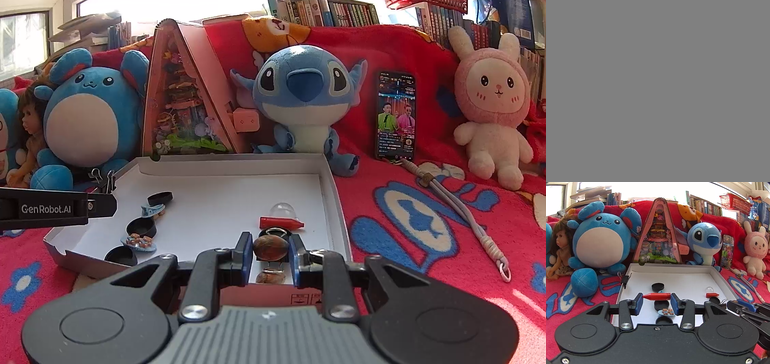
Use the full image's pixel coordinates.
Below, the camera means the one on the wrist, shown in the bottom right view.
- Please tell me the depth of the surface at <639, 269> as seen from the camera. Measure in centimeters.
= 34.0
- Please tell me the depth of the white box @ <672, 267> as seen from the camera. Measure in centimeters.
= 34.4
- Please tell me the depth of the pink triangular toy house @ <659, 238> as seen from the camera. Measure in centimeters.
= 32.1
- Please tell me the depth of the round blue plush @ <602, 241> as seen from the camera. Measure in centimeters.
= 24.6
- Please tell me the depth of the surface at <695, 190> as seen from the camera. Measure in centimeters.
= 46.3
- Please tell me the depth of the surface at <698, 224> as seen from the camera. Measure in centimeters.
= 32.0
